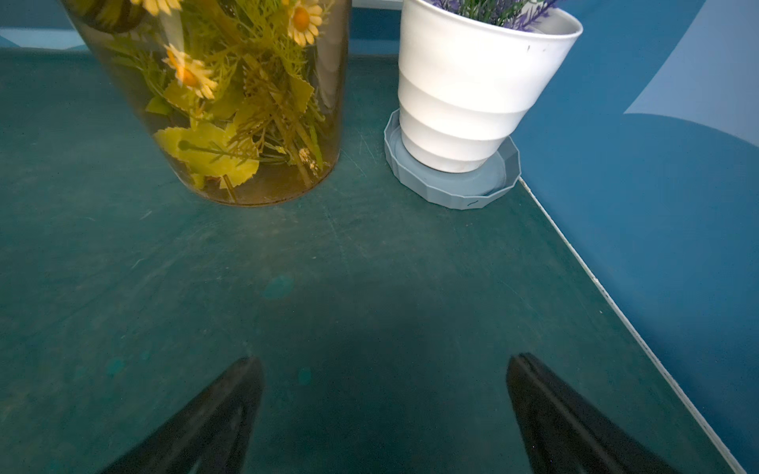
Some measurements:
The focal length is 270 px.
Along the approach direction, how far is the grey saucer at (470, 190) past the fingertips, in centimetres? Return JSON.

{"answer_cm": 19}

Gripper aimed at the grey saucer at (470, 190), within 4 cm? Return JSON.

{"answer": false}

